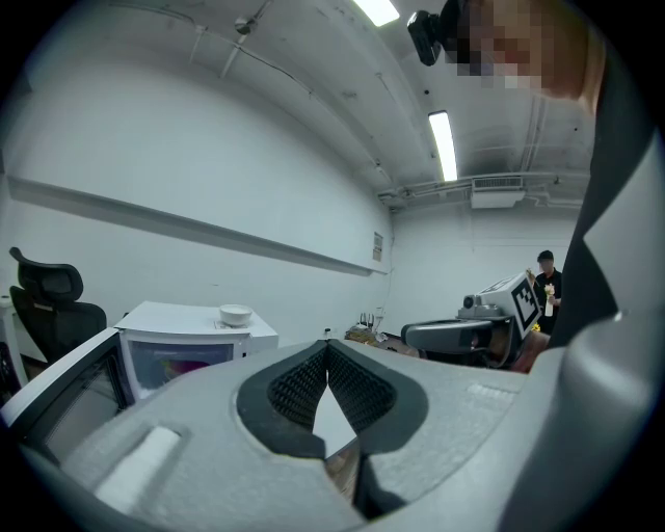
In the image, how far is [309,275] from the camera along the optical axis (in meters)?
2.02

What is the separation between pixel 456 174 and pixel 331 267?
230.6cm

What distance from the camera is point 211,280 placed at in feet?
3.93

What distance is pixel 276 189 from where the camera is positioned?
148.7 cm

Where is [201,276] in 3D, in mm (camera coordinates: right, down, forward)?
(-1106, 118, 1132)

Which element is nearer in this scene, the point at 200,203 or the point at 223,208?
the point at 200,203

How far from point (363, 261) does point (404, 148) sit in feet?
6.63

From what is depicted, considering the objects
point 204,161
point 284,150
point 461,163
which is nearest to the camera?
point 204,161

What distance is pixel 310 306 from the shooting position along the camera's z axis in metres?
2.04

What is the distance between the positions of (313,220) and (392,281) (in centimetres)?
250.0

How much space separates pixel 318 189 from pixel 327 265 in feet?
3.45

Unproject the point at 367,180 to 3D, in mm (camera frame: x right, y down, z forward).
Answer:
(720, -1594, 2768)

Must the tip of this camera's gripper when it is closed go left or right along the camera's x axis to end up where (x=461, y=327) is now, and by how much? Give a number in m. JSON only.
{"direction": "right", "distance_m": 0.134}

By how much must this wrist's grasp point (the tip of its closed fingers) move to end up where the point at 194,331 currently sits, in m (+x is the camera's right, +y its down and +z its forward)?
(-0.346, 0.119, 0.195)

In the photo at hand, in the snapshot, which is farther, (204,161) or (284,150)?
(284,150)

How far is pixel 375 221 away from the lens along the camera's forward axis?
3048 millimetres

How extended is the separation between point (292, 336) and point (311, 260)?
1000mm

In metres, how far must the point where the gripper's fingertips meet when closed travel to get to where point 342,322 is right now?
2.62

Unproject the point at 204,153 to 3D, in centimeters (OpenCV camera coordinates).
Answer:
(-104.8, -92.2, 94.2)

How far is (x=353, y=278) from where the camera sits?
2749 millimetres

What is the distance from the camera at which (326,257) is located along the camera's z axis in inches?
81.40

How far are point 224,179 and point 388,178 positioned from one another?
2440 millimetres

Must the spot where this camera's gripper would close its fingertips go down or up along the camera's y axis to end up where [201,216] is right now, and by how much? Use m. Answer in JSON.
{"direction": "up", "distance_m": 0.420}

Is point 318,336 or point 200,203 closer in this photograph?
point 200,203

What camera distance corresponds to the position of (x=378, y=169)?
2.21 m

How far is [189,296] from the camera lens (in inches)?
41.57

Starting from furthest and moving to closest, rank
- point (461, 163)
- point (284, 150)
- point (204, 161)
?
point (461, 163)
point (284, 150)
point (204, 161)
